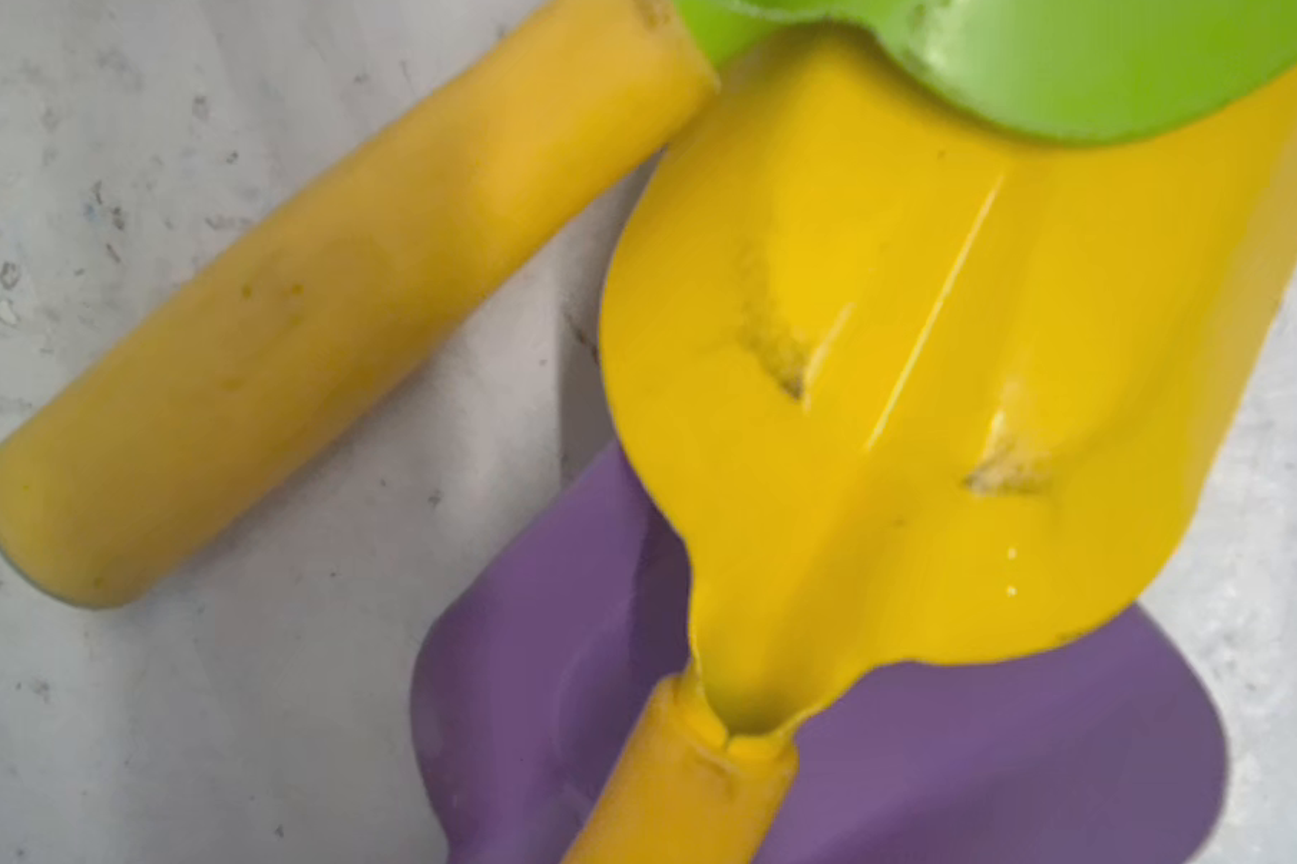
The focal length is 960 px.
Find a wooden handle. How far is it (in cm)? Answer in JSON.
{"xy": [340, 291], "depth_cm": 10.2}
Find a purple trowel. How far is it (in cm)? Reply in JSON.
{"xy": [999, 793], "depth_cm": 11.3}
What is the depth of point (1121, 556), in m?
0.093
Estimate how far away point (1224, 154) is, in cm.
8.6
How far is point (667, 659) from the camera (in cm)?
11.2
